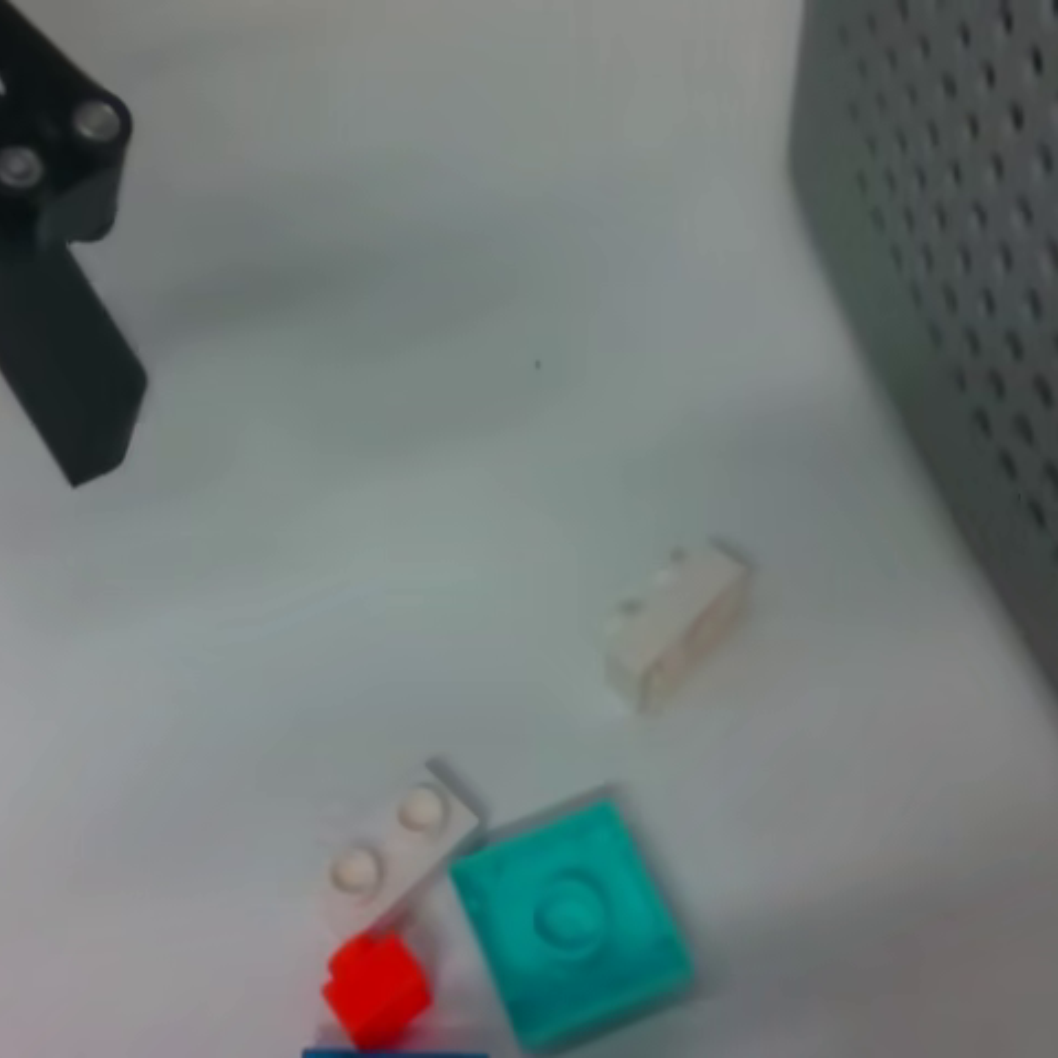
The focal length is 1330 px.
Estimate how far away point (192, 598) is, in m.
0.283
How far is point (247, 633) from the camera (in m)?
0.277
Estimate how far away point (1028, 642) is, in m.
0.246
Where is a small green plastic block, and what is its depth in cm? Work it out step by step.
Pixel: (569, 915)
Endpoints: (489, 962), (658, 892)
Size in pixels = sqrt((658 - 489)^2 + (962 - 892)^2) = 183 px
Actual size: about 3.1 cm
Distance from the camera = focal length * actual size / size in pixels = 1330 * 3.1 / 183 = 22.5 cm
